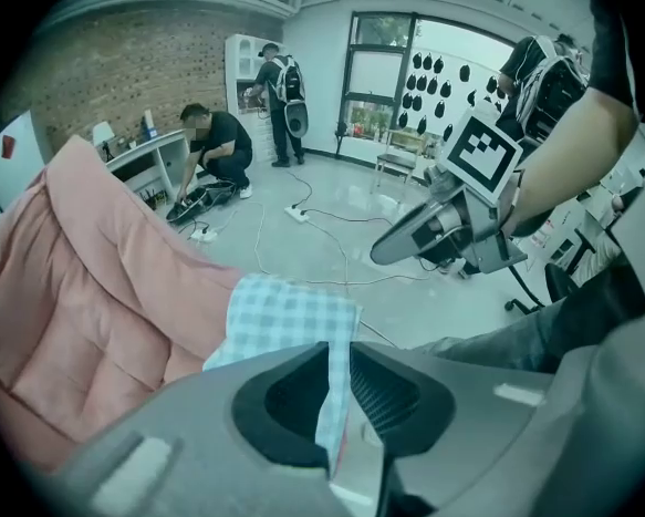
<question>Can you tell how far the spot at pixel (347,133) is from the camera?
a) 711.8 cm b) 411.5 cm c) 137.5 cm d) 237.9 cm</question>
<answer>d)</answer>
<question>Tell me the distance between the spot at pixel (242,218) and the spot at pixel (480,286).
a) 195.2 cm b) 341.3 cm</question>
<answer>a)</answer>
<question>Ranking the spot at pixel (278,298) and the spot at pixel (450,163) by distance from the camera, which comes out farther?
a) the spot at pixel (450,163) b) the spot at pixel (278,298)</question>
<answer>b)</answer>
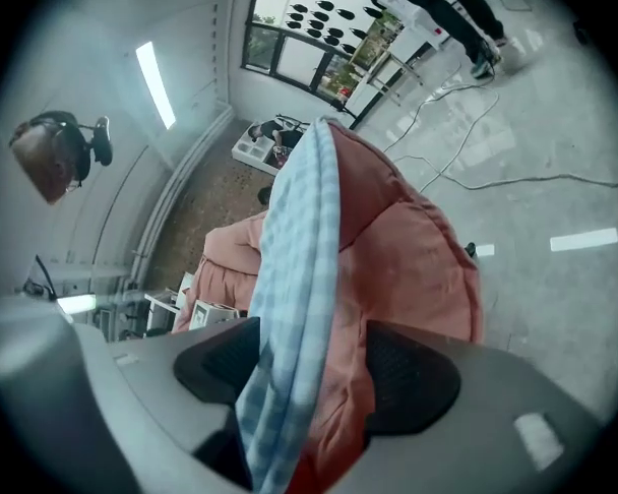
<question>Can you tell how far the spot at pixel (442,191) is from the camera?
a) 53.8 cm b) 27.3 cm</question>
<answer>a)</answer>
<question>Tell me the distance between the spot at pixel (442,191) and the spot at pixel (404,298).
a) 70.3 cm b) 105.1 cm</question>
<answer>a)</answer>
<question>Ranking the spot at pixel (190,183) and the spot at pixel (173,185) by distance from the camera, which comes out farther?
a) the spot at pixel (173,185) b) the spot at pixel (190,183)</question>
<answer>b)</answer>
